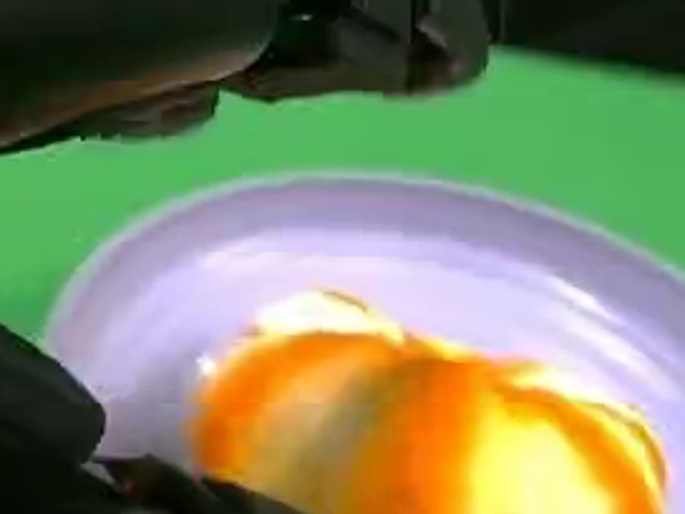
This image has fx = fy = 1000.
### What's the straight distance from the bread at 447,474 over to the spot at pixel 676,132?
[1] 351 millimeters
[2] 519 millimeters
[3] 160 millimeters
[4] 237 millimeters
1

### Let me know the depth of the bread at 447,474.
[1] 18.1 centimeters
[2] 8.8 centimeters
1

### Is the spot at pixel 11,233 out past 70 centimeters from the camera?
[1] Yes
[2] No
2

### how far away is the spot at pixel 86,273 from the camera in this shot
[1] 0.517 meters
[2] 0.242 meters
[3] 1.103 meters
2

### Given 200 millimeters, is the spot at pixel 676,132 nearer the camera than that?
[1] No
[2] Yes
1

